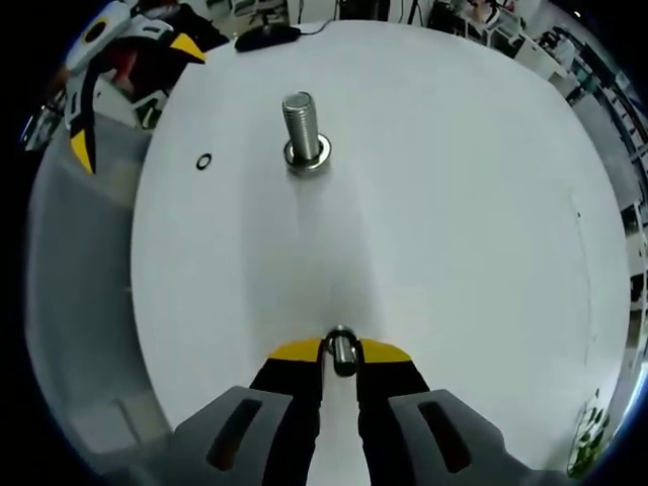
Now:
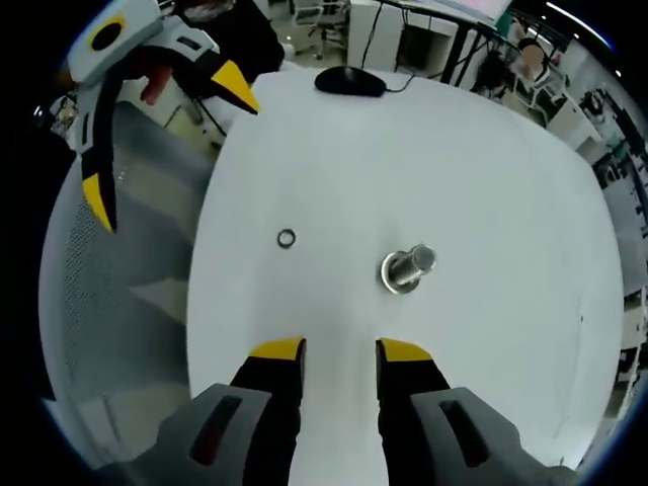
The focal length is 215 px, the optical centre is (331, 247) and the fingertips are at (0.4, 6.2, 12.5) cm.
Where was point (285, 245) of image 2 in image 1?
[202, 167]
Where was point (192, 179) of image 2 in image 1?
[135, 155]
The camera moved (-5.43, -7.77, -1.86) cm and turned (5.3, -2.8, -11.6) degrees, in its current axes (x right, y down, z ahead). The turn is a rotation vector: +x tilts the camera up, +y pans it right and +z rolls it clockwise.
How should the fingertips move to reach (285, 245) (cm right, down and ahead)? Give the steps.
Same point in image 1: (202, 167)
Lens distortion: too large to triangulate
Depth by eye ~ 19.8 cm
Right of the camera = (x - centre x) * depth / focal length = (285 - 331) * 19.8 / 215 = -4.2 cm
Down from the camera = (y - centre y) * depth / focal length = (245 - 247) * 19.8 / 215 = -0.2 cm
From the fingertips = (right, down, depth) - fingertips = (-4.2, -0.2, 19.8) - (0.4, 6.2, 12.5) = (-4.6, -6.4, 7.3) cm
Would closing now pinch that exact spot? no
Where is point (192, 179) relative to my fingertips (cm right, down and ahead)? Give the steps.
Same point in image 1: (135, 155)
Lens distortion: too large to triangulate
Depth by eye ~ 22.0 cm
Right of the camera ~ -17.4 cm
Down from the camera ~ -8.5 cm
From the fingertips = (right, down, depth) - fingertips = (-17.4, -8.5, 22.0) - (0.4, 6.2, 12.5) = (-17.8, -14.7, 9.5) cm
Would closing now pinch that exact spot? no
